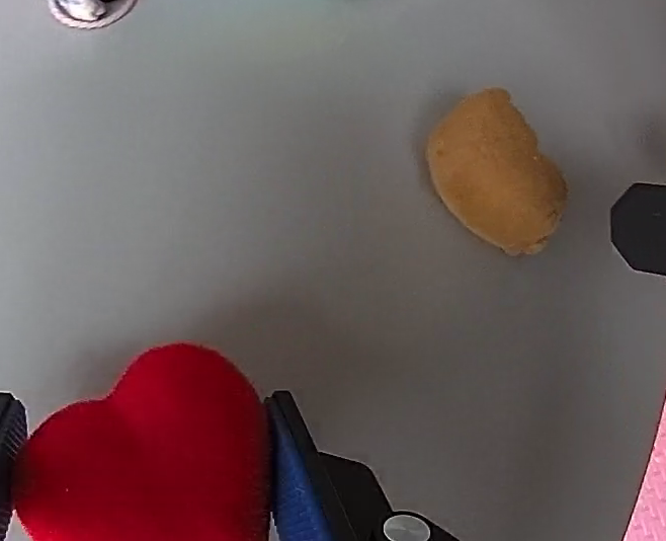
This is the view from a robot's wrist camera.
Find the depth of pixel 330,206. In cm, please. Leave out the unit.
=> 17.3
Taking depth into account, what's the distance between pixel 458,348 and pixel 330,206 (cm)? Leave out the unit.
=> 5.2
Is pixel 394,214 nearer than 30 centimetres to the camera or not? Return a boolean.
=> true
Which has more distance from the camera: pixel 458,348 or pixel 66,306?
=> pixel 458,348
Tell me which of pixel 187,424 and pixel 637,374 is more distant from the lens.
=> pixel 637,374
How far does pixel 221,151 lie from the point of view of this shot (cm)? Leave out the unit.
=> 17.1
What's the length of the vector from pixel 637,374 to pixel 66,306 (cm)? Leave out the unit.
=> 17.0
